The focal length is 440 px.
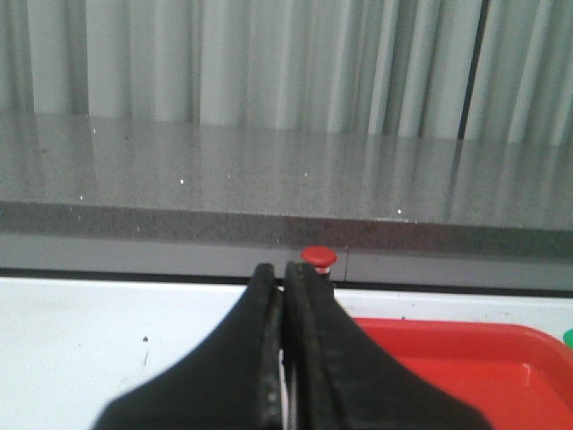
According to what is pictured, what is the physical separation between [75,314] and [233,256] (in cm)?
18.3

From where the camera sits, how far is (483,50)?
3.677 ft

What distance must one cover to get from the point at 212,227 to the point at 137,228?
91mm

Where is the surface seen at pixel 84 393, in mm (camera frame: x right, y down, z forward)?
(-168, 165, 368)

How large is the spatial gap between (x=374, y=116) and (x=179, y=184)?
585 millimetres

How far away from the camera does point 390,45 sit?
981 millimetres

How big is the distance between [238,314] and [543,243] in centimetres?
55.6

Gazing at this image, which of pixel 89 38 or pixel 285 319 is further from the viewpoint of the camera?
pixel 89 38

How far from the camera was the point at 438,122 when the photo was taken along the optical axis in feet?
3.71

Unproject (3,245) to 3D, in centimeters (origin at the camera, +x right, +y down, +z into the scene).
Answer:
(-34.8, 6.1, 54.3)

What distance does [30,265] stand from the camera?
21.80 inches

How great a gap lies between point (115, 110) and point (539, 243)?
990 mm

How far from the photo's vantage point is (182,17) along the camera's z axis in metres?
1.04

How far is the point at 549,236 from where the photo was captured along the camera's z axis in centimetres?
53.9

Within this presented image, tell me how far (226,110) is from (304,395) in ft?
3.47

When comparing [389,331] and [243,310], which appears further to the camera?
[389,331]

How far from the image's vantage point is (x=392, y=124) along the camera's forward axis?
111.3cm

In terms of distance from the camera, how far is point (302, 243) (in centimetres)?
54.3

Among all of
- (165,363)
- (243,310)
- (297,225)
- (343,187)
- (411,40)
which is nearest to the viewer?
(243,310)

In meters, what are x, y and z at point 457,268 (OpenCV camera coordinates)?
(0.218, 0.093, 0.563)

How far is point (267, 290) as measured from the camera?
10.4cm

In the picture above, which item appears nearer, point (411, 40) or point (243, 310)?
point (243, 310)

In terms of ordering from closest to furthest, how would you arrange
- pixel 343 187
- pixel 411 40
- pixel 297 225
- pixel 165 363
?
pixel 165 363 → pixel 297 225 → pixel 343 187 → pixel 411 40
